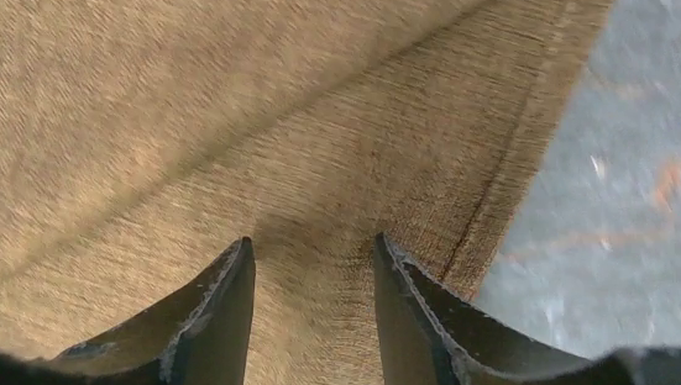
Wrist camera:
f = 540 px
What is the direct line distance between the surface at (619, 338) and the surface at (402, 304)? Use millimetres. The surface at (402, 304) lies at a distance from the surface at (619, 338) of about 92 millimetres.
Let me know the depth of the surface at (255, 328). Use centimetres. The surface at (255, 328) is at a depth of 16.3 centimetres.
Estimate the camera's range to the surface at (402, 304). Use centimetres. The surface at (402, 304) appears at a camera distance of 9.8 centimetres.
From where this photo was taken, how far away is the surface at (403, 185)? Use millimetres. The camera is separated from the surface at (403, 185) by 146 millimetres.
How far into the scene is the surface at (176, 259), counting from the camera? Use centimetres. From where the picture was taken, the surface at (176, 259) is about 15.9 centimetres away.
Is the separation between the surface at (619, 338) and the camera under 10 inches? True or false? True.
